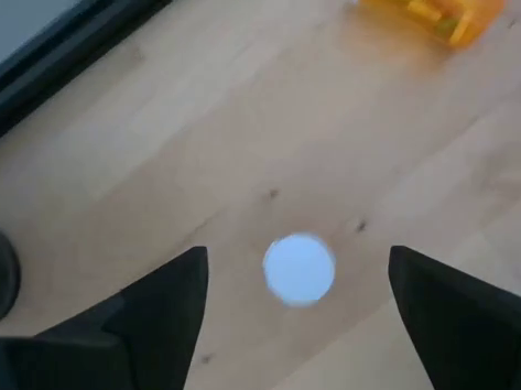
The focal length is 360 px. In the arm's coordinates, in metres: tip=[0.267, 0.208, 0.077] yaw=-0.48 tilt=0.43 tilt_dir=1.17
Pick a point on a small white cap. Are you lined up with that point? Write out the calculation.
Small white cap: pixel (297, 268)
Spot straight below the gripper: (297, 257)
Gap right in the image: about 0.000 m
Gap up in the image: about -0.004 m
Image right, in the arm's axes = (cos(yaw), sin(yaw)) = (cos(-0.48), sin(-0.48)) = (0.887, -0.462)
Image up, in the arm's axes = (-sin(yaw), cos(yaw)) = (0.462, 0.887)
Move = gap right * image right + gap up * image up = 0.000 * (0.887, -0.462) + (-0.004) * (0.462, 0.887) = (-0.002, -0.004) m
Target = tip + move = (0.267, 0.208) + (-0.002, -0.004) = (0.265, 0.204) m
Distance to move = sqrt((-0.002)^2 + (-0.004)^2) = 0.004 m
Lined up (within 0.02 m)? 0.004 < 0.02, so yes
